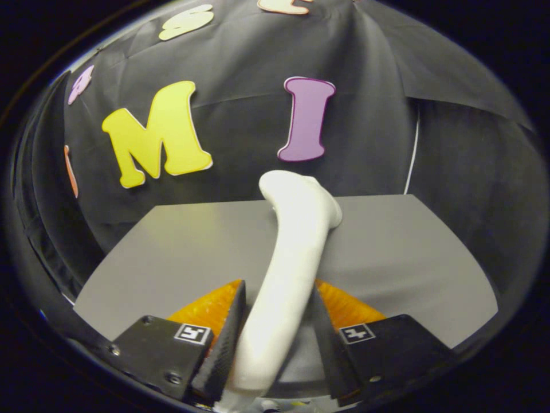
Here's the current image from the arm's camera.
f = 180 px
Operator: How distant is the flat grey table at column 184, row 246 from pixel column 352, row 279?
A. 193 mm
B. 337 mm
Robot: A
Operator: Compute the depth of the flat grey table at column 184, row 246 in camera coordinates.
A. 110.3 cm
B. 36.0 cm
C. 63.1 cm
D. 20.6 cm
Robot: D
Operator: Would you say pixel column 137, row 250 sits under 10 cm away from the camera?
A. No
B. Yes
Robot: A
